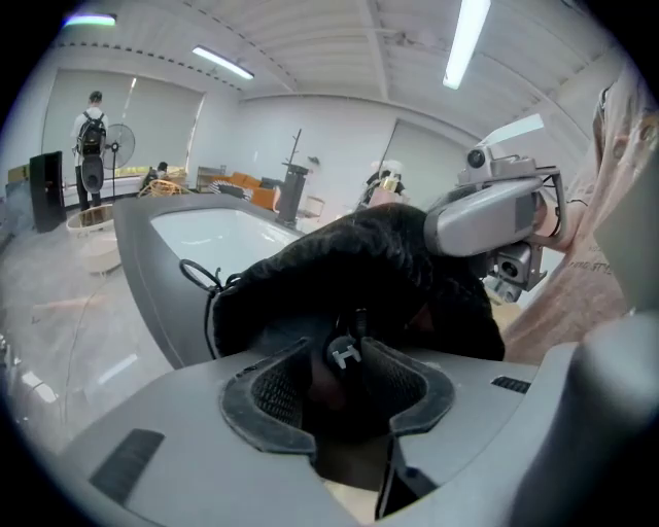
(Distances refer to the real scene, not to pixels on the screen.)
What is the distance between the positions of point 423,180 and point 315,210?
2084mm

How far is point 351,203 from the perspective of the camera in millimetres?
2826

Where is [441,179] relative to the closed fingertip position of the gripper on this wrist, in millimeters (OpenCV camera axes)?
(1940, -1588, 2229)

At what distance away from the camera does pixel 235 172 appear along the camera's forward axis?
326.0 centimetres

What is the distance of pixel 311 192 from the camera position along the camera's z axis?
2950 millimetres

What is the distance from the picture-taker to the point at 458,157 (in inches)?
83.63

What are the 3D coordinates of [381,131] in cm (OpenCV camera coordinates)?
(86.3, -245.6, 232.7)

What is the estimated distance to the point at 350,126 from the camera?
7.918 feet

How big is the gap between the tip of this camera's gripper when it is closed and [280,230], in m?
0.41

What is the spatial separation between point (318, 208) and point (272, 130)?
2.30m

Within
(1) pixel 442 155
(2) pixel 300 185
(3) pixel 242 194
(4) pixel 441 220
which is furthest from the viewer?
(3) pixel 242 194

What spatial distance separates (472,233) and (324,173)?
127.39 inches

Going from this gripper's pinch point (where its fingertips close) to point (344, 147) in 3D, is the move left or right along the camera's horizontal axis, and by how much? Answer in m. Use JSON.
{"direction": "right", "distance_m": 0.171}

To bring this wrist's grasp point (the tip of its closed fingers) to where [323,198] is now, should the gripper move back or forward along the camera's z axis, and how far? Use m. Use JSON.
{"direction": "forward", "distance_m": 2.807}

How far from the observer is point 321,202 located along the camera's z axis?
8.990 ft

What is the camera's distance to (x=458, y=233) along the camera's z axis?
6.5cm

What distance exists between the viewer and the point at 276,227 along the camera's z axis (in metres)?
0.45

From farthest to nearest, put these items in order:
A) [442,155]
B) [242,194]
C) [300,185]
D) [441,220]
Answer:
[242,194], [442,155], [300,185], [441,220]

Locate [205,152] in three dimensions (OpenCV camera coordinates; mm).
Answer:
(-3273, -2791, 2763)

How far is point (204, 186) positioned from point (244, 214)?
14.087 feet

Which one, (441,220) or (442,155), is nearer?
(441,220)

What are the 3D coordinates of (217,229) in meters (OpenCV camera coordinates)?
(-0.339, -0.099, 0.385)

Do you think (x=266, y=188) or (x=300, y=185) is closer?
(x=300, y=185)

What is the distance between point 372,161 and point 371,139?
0.44m

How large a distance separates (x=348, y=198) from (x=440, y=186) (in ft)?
5.70

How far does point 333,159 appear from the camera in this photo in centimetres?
267.9

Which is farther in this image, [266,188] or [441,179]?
[266,188]
